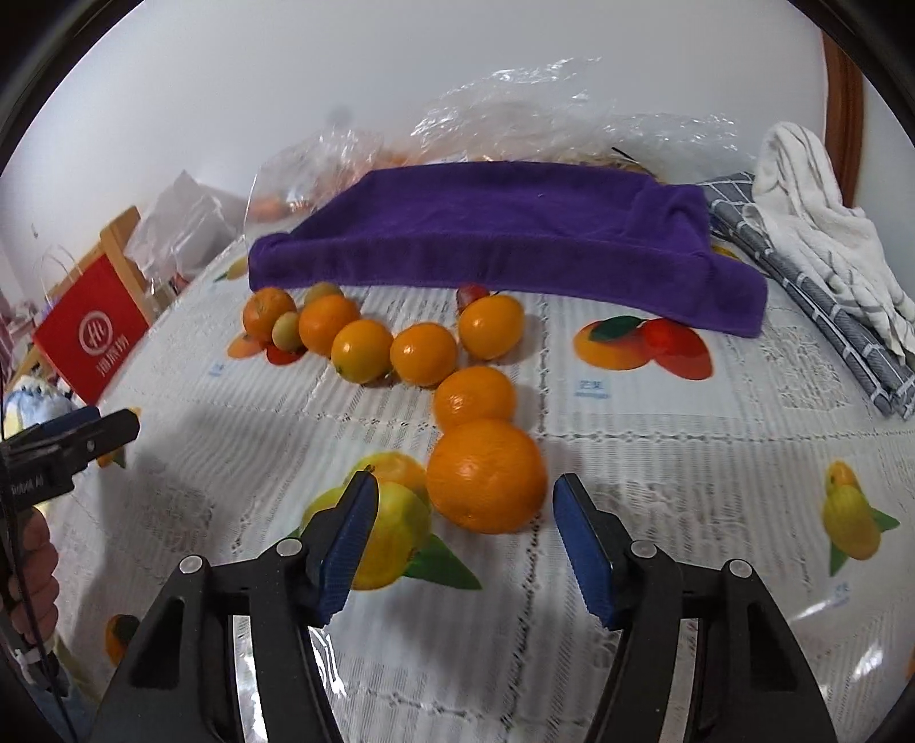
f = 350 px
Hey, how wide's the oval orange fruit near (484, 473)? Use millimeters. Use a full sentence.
A gripper closing on the oval orange fruit near (484, 473) needs an opening of about 41 mm.
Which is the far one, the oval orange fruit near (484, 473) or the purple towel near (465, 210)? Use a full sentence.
Ranking the oval orange fruit near (484, 473) and the purple towel near (465, 210) by depth, the farther comes out as the purple towel.
